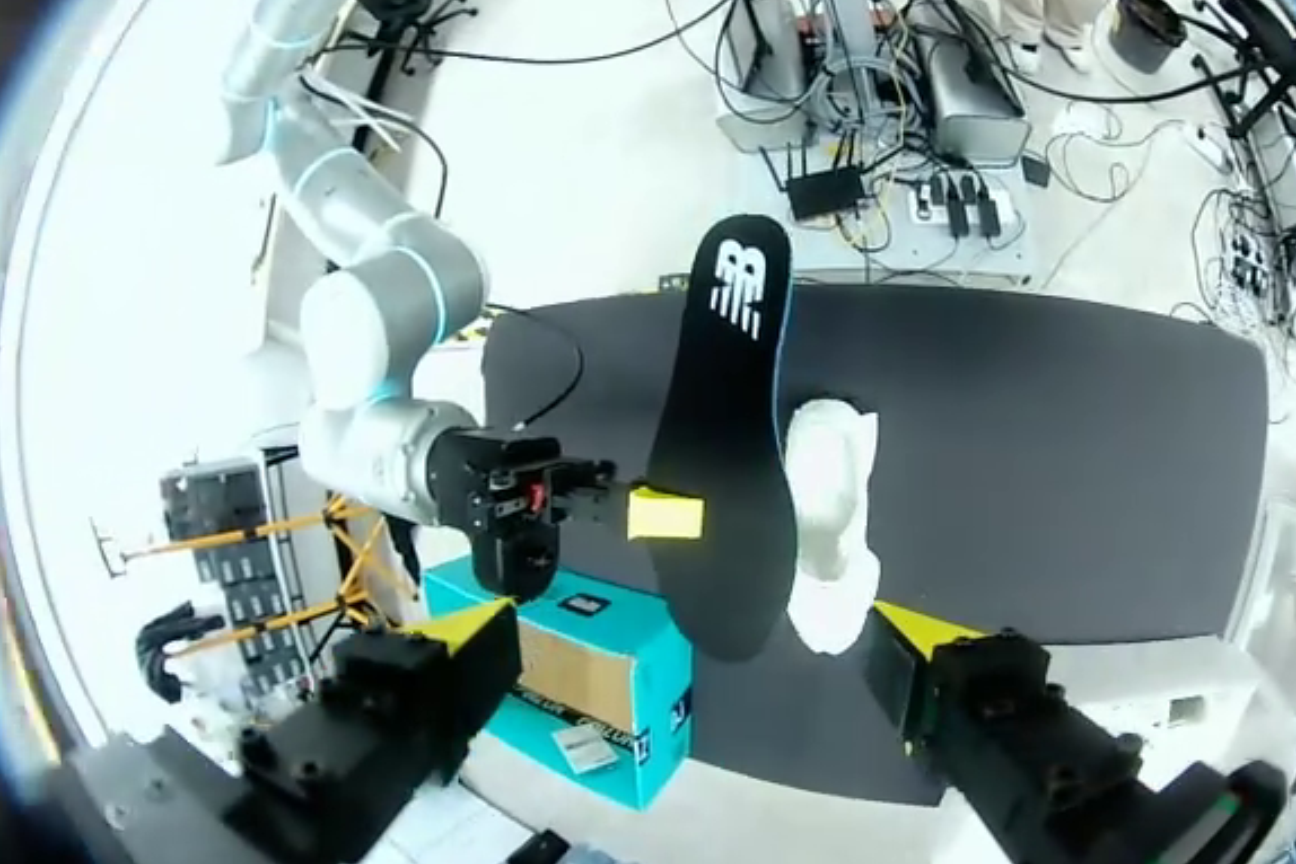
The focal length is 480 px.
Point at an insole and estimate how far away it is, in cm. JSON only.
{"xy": [728, 578], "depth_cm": 25.9}
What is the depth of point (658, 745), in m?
0.540
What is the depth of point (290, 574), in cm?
209.2
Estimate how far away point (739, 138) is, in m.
1.023
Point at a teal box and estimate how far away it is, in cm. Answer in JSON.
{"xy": [601, 646], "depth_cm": 49.5}
